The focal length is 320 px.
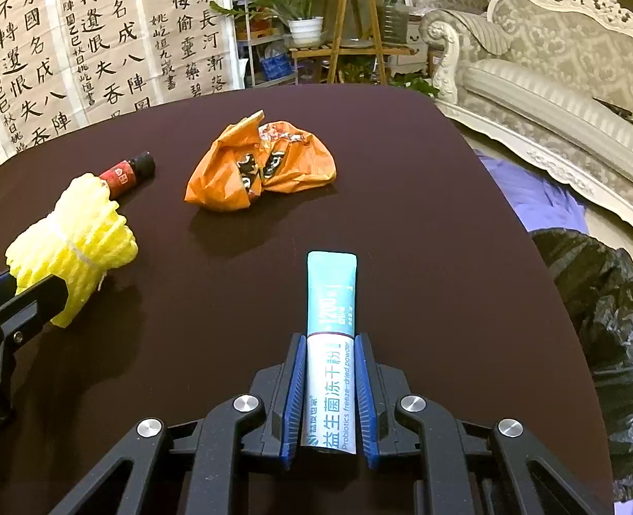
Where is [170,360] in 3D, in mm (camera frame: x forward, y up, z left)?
(124, -44, 65)

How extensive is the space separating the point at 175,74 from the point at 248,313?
1159 mm

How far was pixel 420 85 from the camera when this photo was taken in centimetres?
135.0

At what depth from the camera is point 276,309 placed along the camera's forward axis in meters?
0.141

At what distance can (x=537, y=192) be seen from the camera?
3.863 ft

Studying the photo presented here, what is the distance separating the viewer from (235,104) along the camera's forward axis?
0.323 metres

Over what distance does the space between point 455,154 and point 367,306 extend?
16.6cm

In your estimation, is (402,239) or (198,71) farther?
(198,71)

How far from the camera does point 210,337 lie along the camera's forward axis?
0.132m

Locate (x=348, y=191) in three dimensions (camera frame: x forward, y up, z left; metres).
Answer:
(0.198, 0.042, -0.020)

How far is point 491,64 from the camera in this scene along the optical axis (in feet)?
3.833

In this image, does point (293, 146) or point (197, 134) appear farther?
point (197, 134)

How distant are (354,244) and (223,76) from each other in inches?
47.75

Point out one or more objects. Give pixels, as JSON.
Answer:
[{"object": "black bin bag", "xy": [609, 345]}]

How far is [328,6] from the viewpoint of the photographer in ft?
3.464

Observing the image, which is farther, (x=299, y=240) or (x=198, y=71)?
(x=198, y=71)

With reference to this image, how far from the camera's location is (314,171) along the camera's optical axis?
0.192m

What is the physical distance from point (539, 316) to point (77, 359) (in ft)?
0.770
